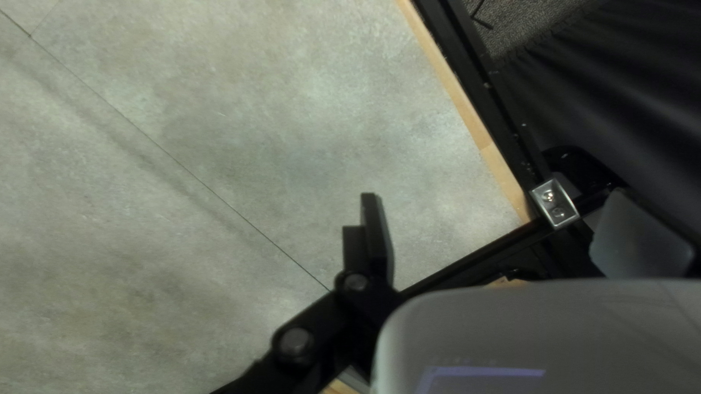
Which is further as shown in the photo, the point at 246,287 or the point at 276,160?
the point at 246,287

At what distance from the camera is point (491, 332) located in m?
0.072

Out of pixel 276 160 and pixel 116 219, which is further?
pixel 116 219

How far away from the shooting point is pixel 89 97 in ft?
0.754

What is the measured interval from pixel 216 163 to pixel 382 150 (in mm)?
110

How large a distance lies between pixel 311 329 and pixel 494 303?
0.145 ft

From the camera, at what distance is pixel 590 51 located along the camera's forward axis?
2.750ft

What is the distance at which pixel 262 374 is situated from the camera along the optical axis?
0.091 metres

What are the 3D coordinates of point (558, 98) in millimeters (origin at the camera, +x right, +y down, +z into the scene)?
(439, -212, 819)

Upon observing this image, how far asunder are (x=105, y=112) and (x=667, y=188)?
670 mm

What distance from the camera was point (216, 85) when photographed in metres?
0.230

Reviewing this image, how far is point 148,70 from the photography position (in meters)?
0.223

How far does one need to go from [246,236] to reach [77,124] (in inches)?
5.04

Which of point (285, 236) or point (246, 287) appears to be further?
point (246, 287)

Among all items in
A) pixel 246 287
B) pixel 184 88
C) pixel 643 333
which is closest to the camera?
pixel 643 333

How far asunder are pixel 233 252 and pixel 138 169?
91 mm

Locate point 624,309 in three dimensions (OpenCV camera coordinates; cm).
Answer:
(5.3, 2.1, 7.6)

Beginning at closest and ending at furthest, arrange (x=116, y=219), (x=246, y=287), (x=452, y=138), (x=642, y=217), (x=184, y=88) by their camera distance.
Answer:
(x=642, y=217) < (x=184, y=88) < (x=452, y=138) < (x=116, y=219) < (x=246, y=287)

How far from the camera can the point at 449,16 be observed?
8.61 inches

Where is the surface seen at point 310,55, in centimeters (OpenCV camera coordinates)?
(-2.1, -8.2, 22.3)

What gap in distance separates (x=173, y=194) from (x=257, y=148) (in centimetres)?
7.0

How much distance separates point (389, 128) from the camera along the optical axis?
0.251 metres

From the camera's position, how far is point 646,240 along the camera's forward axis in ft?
0.418
